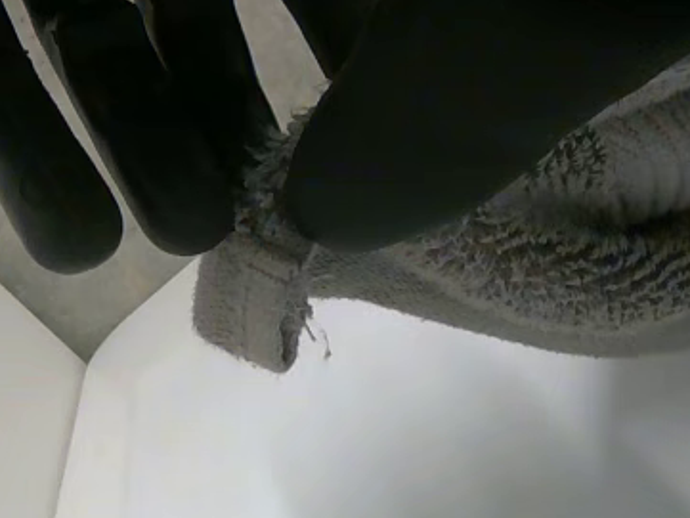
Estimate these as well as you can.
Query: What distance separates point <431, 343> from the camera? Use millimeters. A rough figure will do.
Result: 316 mm
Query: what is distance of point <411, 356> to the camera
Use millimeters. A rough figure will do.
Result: 319 mm
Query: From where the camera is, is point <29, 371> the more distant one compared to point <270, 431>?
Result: Yes
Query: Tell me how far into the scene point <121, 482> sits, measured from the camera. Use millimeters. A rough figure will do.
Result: 416 mm
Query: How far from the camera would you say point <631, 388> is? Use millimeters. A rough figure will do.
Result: 229 mm
